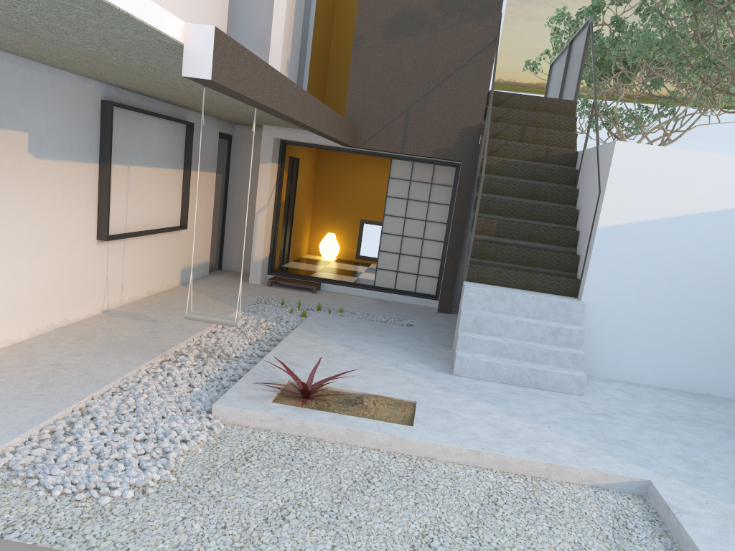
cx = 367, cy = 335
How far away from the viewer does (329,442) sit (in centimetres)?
420

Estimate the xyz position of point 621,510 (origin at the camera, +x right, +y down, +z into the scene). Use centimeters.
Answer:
(152, 105, 380)

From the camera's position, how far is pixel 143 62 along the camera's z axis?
160 inches

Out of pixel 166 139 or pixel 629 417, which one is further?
pixel 166 139

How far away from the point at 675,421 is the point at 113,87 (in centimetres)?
585

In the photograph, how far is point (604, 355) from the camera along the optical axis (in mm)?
6266

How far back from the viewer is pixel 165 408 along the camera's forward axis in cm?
430

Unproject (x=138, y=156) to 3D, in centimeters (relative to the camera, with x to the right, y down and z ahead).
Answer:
(-239, -186, 660)

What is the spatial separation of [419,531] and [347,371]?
187cm

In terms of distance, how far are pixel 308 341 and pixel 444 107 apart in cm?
375

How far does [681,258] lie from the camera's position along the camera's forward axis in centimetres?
598

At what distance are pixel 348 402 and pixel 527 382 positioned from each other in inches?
73.3

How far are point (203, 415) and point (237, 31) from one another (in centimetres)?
694

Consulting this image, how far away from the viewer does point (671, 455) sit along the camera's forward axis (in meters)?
4.47

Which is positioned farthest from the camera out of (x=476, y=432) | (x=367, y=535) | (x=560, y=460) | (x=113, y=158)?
(x=113, y=158)

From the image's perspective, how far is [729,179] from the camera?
5.78 meters

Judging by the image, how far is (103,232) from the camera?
6.06m

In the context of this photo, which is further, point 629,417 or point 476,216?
point 476,216

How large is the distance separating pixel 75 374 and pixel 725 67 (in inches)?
341

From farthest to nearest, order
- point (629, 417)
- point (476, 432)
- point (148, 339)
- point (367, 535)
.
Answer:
point (148, 339), point (629, 417), point (476, 432), point (367, 535)

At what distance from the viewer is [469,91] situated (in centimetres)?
787

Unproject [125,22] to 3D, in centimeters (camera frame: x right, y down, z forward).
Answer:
(-107, -139, 282)
